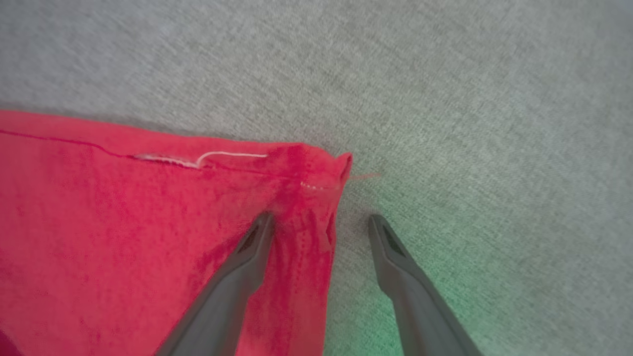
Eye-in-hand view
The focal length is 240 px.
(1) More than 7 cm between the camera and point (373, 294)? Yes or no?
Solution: yes
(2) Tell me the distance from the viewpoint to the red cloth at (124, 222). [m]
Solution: It's 0.089 m away.
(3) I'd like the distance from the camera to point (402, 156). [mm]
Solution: 97 mm or so.
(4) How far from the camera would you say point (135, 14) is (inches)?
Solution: I'd say 3.8 in.
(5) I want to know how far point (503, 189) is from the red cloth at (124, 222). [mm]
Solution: I'd say 149 mm.
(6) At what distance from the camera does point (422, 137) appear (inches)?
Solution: Maybe 3.9 in.
